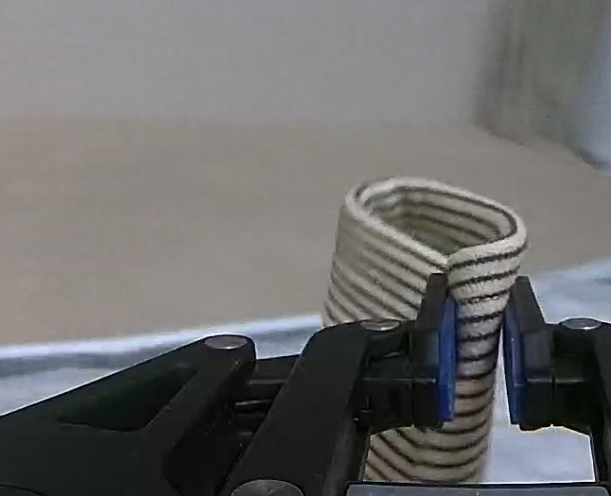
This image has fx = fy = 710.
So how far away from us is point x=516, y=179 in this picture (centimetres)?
Around 133.0 cm
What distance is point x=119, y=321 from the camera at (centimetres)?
Around 77.0 cm
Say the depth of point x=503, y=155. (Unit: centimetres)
Around 144.3 cm
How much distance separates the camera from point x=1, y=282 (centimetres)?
Around 79.7 cm
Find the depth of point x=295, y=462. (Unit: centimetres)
Around 7.4 cm
